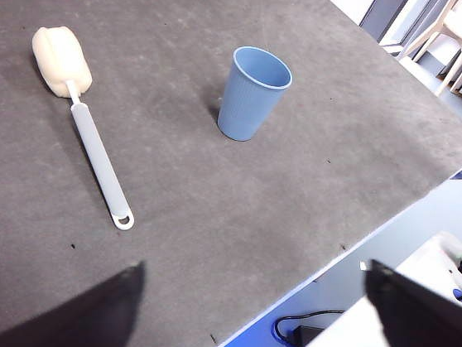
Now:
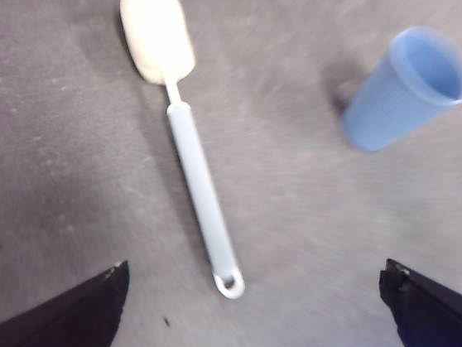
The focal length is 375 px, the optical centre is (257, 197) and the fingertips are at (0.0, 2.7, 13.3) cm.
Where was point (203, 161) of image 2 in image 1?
[100, 140]
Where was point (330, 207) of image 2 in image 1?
[209, 175]
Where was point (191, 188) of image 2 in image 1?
[91, 159]
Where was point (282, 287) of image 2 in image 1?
[169, 224]
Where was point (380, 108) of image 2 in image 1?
[235, 100]
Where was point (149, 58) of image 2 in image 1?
[55, 74]
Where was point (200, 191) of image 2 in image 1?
[98, 160]
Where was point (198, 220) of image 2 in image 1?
[98, 180]
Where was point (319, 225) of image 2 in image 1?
[199, 186]
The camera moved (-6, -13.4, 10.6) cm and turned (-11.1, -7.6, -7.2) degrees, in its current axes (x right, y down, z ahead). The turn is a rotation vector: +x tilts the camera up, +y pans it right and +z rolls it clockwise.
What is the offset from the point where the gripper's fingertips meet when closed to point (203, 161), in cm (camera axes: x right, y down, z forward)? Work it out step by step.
Match in image 1: (100, 140)
Lens distortion: small
With the camera's turn undone = (100, 140) rotated by (11.1, 7.6, 7.2) degrees = (162, 50)
Shift in y = 50 - 161 = -111 px
Pixels from centre = 50 - 197 = -147 px
Depth = (focal length · move down - pixels from centre · move ahead) / shift = (375 · (-13.4) - (-147) · 10.6) / (-111) = (-5025 - (-1558.2)) / (-111) = -3466.8 / (-111) = 31.2 cm
Right of the camera = (x - centre x) · depth / focal length = (203 - 257) · 31.2 / 375 = -4.5 cm
Down from the camera = (y - centre y) · depth / focal length = (161 - 197) · 31.2 / 375 = -3.0 cm
From the fingertips = (right, down, depth) - fingertips = (-4.5, -3.0, 31.2) - (0.0, 2.7, 13.3) = (-4.5, -5.7, 17.9) cm
Would closing now pinch that exact spot? no
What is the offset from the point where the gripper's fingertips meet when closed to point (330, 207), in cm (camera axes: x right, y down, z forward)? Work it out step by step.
Match in image 1: (209, 175)
Lens distortion: small
With the camera's turn undone = (209, 175) rotated by (11.1, 7.6, 7.2) degrees = (266, 98)
Shift in y = 98 - 207 = -109 px
Pixels from centre = 98 - 197 = -99 px
Depth = (focal length · move down - pixels from centre · move ahead) / shift = (375 · (-13.4) - (-99) · 10.6) / (-109) = (-5025 - (-1049.4)) / (-109) = -3975.6 / (-109) = 36.5 cm
Right of the camera = (x - centre x) · depth / focal length = (330 - 257) · 36.5 / 375 = 7.1 cm
Down from the camera = (y - centre y) · depth / focal length = (207 - 197) · 36.5 / 375 = 1.0 cm
From the fingertips = (right, down, depth) - fingertips = (7.1, 1.0, 36.5) - (0.0, 2.7, 13.3) = (7.1, -1.7, 23.2) cm
Would closing now pinch that exact spot? no
